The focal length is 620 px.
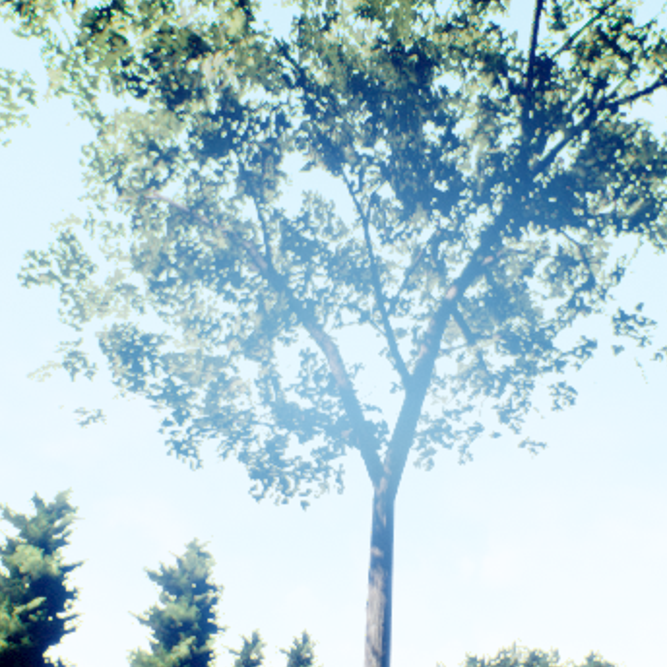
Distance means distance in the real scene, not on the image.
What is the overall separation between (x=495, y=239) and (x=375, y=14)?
5.44m

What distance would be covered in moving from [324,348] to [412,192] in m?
4.56

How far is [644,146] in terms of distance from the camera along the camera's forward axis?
57.2ft

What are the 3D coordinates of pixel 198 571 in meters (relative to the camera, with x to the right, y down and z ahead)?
(-6.66, 11.97, 30.10)

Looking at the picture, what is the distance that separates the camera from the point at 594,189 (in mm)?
17843

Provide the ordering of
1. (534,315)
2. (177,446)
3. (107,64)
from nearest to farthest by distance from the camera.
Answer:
1. (107,64)
2. (177,446)
3. (534,315)

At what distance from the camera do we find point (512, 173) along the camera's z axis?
14.4m

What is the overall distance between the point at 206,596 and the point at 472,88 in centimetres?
2629

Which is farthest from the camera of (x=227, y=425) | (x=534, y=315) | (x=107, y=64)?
(x=534, y=315)

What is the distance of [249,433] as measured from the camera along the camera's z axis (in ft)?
53.1

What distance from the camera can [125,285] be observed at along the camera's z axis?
20.1 meters

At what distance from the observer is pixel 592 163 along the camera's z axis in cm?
1609

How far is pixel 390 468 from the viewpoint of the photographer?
44.3 ft

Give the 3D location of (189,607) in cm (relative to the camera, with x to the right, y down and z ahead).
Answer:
(-692, 1332, 2883)

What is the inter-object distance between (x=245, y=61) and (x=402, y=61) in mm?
4382

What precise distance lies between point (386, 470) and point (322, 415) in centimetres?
281

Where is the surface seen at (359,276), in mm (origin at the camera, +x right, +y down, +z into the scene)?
(781, -1407, 17177)

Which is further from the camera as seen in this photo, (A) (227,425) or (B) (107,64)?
(A) (227,425)

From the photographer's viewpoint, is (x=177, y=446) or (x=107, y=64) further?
(x=177, y=446)

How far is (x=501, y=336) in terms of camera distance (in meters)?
17.3

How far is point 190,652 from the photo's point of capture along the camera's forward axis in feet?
91.7

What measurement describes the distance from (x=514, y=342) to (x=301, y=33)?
30.7 ft
